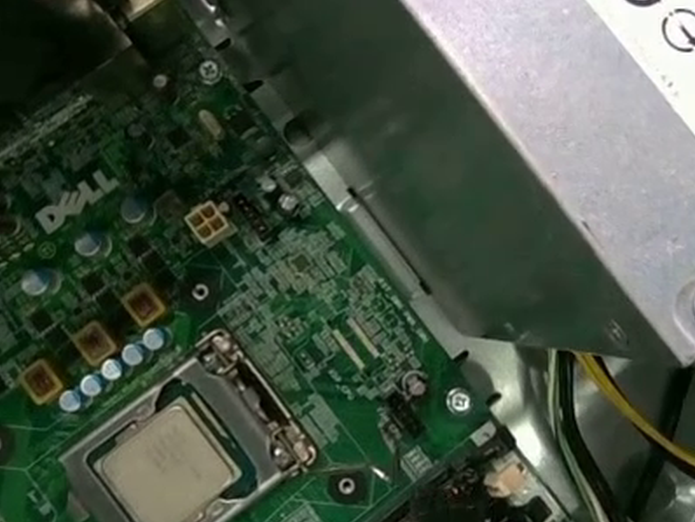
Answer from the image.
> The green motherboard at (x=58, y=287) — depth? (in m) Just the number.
0.219
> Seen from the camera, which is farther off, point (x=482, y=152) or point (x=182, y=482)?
point (x=182, y=482)
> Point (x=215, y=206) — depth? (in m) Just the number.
0.210
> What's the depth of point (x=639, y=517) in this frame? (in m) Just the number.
0.222
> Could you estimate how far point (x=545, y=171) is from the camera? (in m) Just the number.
0.081
